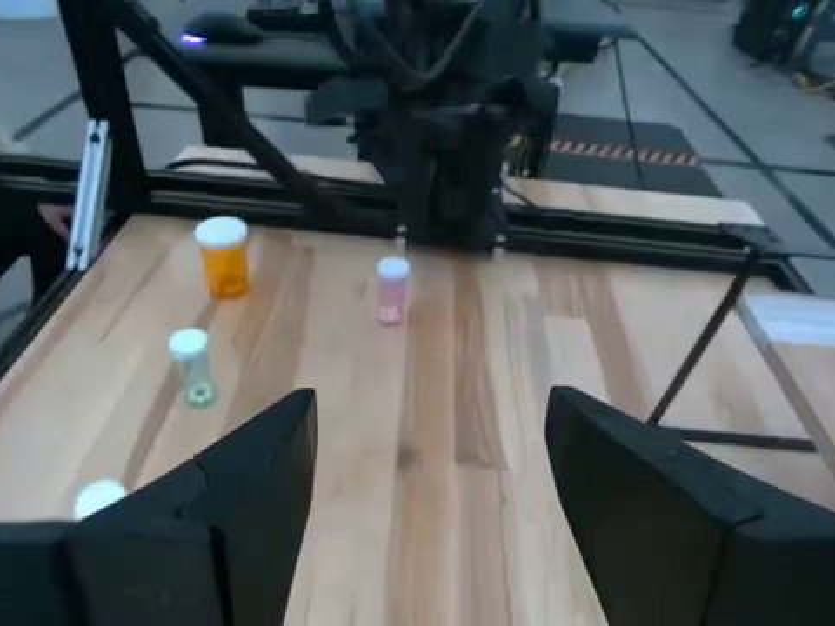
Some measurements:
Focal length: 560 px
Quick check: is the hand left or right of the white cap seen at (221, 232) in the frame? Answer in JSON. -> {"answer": "right"}
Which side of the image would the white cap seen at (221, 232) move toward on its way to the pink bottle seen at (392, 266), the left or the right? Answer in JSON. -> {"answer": "right"}
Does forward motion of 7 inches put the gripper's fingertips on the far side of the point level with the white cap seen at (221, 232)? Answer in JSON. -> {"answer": false}
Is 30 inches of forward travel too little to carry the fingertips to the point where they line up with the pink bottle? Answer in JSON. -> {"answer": false}
